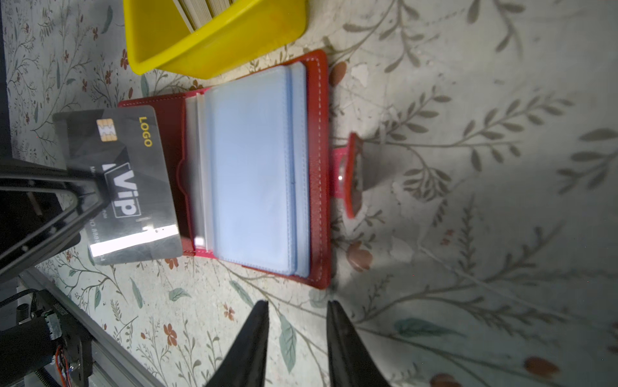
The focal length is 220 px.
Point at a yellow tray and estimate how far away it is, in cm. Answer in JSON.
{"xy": [256, 26], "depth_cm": 9.1}
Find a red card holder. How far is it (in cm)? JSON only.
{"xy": [168, 105], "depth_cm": 14.6}
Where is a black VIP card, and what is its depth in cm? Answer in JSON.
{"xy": [110, 140], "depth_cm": 12.0}
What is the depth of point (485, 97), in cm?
7.6
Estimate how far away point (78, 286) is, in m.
0.29
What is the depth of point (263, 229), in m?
0.12
